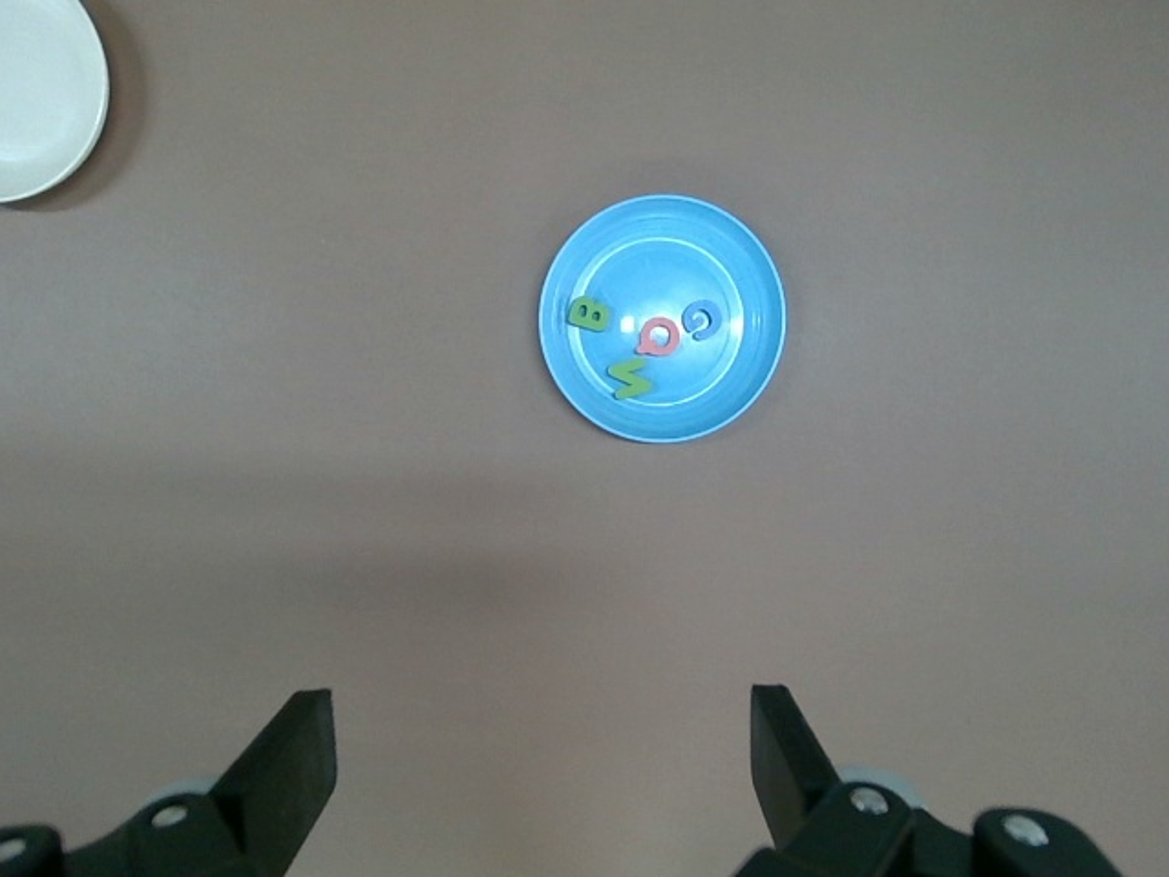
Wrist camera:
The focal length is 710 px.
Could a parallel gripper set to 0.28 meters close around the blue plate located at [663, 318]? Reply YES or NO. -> YES
